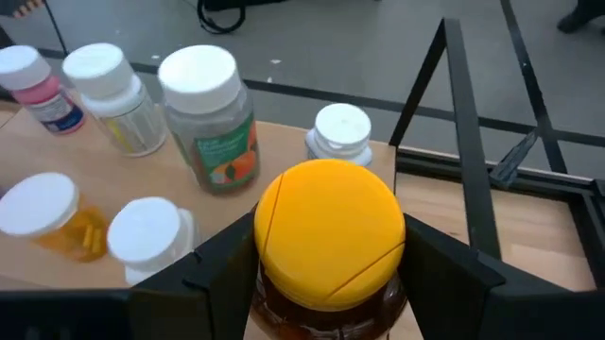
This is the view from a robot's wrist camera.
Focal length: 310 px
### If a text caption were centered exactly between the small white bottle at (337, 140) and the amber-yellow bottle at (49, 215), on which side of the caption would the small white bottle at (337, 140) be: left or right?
right

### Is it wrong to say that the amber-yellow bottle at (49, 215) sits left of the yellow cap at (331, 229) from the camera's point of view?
no

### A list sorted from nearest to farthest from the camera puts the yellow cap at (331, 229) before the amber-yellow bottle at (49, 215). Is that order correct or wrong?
correct

